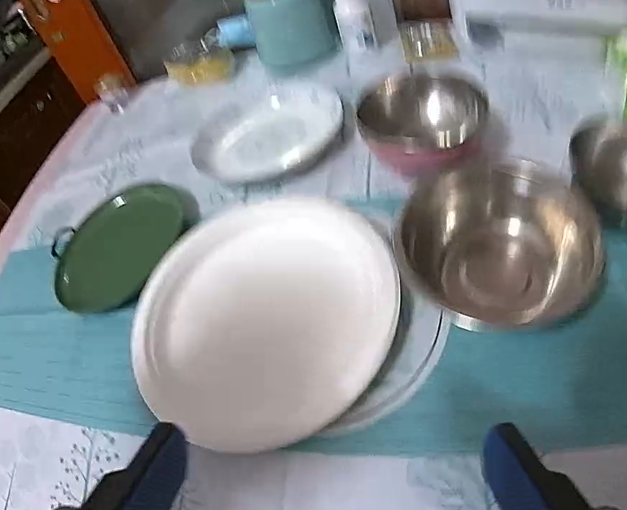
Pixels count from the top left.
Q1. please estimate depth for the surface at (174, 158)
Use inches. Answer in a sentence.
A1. In camera coordinates, the surface at (174, 158) has a depth of 21.1 in.

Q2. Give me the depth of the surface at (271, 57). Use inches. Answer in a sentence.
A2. The surface at (271, 57) is at a depth of 23.1 in.

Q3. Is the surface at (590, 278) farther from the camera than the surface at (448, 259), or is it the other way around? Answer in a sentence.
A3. As for the surface at (590, 278) and the surface at (448, 259), the farther away is the surface at (448, 259).

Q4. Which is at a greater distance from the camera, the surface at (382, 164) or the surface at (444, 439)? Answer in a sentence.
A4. From the camera's viewpoint, the farther of the surface at (382, 164) and the surface at (444, 439) is the surface at (382, 164).

